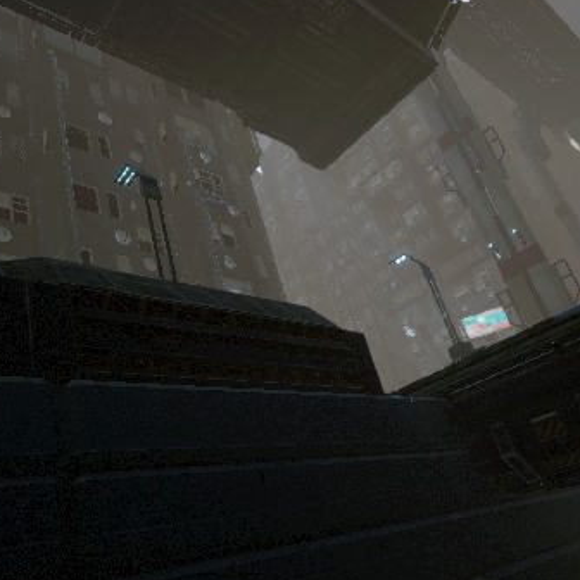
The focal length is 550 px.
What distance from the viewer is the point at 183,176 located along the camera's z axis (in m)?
24.8

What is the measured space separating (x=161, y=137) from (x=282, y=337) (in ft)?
68.7

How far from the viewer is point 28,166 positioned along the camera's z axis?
20.9m

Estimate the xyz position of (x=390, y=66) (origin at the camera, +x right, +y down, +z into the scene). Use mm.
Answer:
(3580, -8232, 22134)

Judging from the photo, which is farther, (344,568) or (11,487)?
(344,568)

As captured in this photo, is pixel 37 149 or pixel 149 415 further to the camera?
pixel 37 149

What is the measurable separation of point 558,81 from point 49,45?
4140cm

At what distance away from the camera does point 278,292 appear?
27.9 metres

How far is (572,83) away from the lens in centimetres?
5131

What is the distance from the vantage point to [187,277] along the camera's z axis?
76.7 feet

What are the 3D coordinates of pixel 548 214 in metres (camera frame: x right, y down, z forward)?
(31.92, -9.01, 75.63)

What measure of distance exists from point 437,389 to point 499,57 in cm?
4271

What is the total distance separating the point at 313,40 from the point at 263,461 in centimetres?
1759

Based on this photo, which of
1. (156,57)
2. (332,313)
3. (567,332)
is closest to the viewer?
(567,332)

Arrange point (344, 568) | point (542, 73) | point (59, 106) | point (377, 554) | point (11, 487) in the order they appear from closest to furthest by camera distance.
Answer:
1. point (11, 487)
2. point (344, 568)
3. point (377, 554)
4. point (59, 106)
5. point (542, 73)

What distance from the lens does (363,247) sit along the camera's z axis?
63.5m

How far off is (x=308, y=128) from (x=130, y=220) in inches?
336

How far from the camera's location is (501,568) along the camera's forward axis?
871cm

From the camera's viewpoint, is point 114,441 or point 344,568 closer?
point 114,441

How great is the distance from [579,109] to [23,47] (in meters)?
48.7

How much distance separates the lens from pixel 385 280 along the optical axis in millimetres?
60687

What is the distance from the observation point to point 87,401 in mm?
5114

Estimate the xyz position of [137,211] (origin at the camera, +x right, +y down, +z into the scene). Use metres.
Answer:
(-6.77, -3.36, 23.83)
